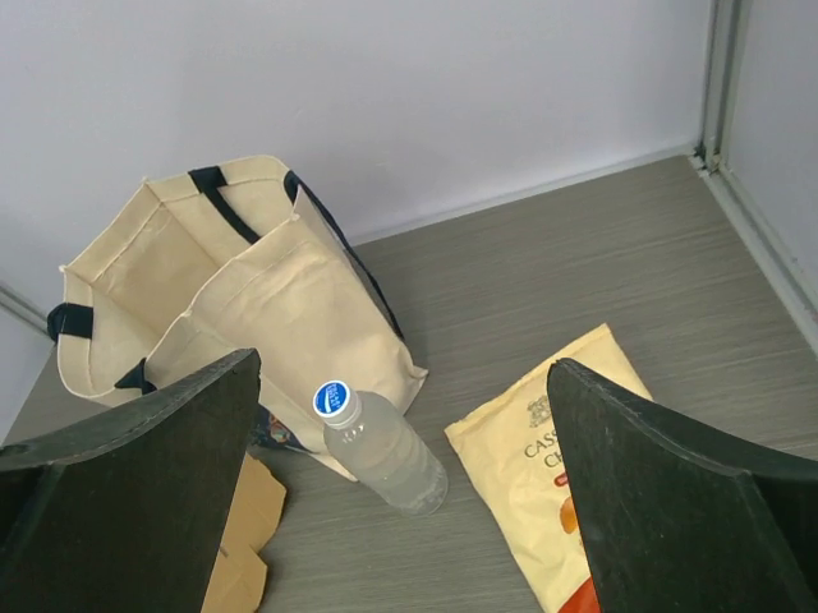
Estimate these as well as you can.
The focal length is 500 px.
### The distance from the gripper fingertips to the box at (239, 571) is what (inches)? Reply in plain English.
That's about 17 inches.

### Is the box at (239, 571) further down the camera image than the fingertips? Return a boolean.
True.

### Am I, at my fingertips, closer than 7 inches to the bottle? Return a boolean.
false

